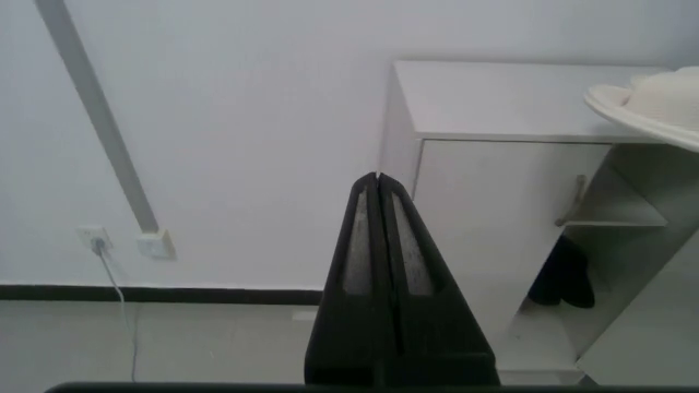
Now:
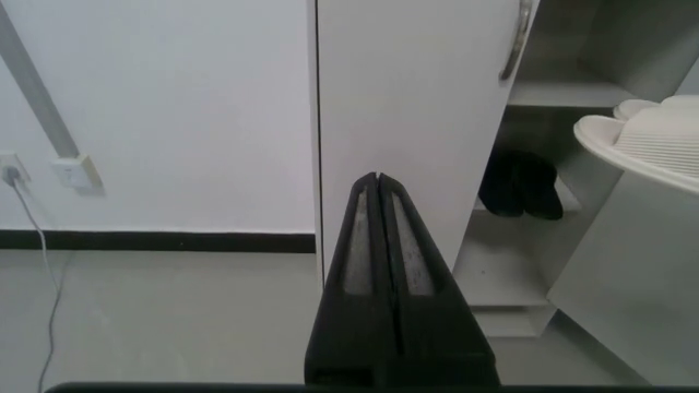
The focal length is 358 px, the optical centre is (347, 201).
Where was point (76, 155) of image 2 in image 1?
[157, 230]
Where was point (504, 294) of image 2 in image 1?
[537, 358]
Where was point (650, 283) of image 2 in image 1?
[674, 372]
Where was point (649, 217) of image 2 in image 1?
[674, 322]
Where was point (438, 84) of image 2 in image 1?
[508, 235]
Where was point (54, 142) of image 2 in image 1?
[141, 223]
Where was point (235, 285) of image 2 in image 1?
[292, 338]
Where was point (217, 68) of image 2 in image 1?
[292, 168]
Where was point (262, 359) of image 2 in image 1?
out of view
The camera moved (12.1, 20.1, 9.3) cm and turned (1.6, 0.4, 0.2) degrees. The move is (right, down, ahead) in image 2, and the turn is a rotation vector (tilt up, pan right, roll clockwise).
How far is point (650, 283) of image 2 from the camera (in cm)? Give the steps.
Same point in image 1: (674, 372)
Lens distortion: small
Without the rotation = (674, 372) rotated by (-1.6, -0.4, -0.2) degrees = (675, 382)
Shift in y = 382 - 283 = 99 px
Pixels from centre = 382 - 201 = 181 px
Depth = (focal length × move down - pixels from centre × move ahead) / shift = (358 × 20.1 - 181 × 9.3) / 99 = (7195.8 - 1683.3) / 99 = 5512.5 / 99 = 55.7 cm
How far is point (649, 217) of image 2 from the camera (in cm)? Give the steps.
Same point in image 1: (674, 322)
Lens distortion: small
Without the rotation = (674, 322) rotated by (-1.6, -0.4, -0.2) degrees = (673, 331)
Shift in y = 331 - 217 = 114 px
Pixels from centre = 331 - 201 = 130 px
Depth = (focal length × move down - pixels from centre × move ahead) / shift = (358 × 20.1 - 130 × 9.3) / 114 = (7195.8 - 1209) / 114 = 5986.8 / 114 = 52.5 cm
